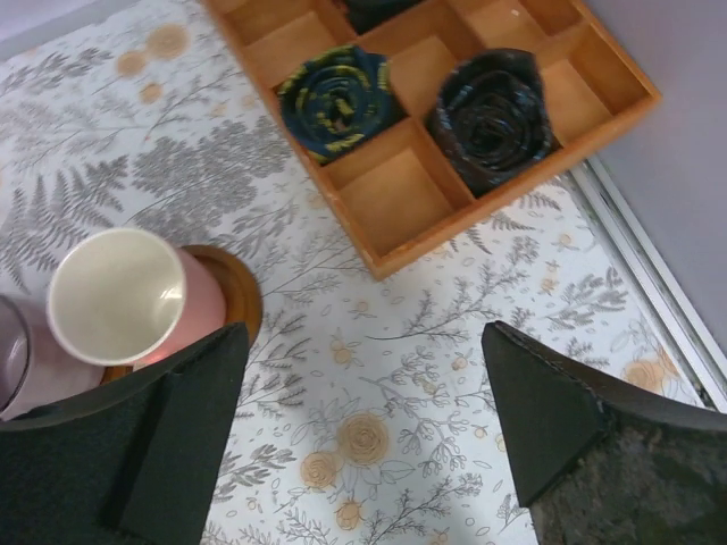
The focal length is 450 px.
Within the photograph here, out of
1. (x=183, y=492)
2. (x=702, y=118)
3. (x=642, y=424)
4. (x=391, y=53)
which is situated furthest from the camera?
(x=391, y=53)

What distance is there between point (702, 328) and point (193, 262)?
41.3cm

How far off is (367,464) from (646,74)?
0.375 m

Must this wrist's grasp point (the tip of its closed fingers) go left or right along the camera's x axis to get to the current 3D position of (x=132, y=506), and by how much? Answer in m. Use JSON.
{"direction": "left", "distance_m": 0.041}

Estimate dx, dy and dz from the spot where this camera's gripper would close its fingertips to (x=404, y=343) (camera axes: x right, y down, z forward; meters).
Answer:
(0.031, 0.034, 0.207)

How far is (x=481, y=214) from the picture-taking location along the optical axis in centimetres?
34.6

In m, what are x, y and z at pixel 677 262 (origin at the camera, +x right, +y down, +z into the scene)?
(0.270, -0.013, 0.383)

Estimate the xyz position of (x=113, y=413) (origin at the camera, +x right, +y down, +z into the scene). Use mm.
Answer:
(-43, 23, 75)

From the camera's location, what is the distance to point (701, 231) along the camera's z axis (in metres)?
0.358

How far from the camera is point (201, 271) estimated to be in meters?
0.299

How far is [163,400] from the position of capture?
0.295ft

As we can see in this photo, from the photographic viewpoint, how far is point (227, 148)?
396 mm

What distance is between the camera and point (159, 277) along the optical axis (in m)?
0.320

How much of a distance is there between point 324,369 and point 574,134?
293 millimetres

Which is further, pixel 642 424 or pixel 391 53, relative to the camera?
pixel 391 53

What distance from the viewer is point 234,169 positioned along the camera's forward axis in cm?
39.2

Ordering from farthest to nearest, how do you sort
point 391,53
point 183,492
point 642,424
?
point 391,53 > point 183,492 > point 642,424

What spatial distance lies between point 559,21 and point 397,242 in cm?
24.1

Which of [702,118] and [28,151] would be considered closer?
[702,118]

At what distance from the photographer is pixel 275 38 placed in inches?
16.31

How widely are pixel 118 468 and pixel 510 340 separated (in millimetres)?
99

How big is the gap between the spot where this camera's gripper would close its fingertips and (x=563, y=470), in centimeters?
7.4

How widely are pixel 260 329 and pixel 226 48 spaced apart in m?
0.270

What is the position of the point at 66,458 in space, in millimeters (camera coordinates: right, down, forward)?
(-43, 25, 62)

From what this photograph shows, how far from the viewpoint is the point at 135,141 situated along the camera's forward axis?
0.401m

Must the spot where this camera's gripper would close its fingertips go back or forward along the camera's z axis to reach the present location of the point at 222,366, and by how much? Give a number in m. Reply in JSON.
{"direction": "back", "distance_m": 0.024}

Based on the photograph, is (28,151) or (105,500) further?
(28,151)
